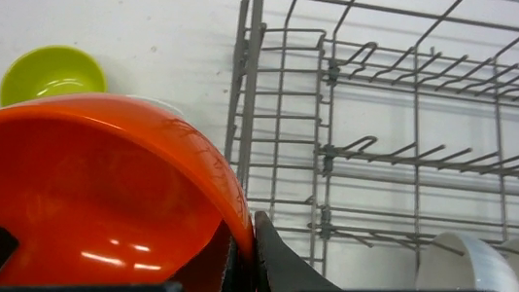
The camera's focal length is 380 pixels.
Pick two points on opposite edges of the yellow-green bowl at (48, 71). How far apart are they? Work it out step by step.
Real span ≈ 9.9 cm
Edges: (3, 79), (98, 66)
Apparent span = √((98 - 3)² + (79 - 66)²) = 96 px
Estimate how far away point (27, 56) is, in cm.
42.0
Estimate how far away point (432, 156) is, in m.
0.47
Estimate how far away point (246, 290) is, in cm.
11.8
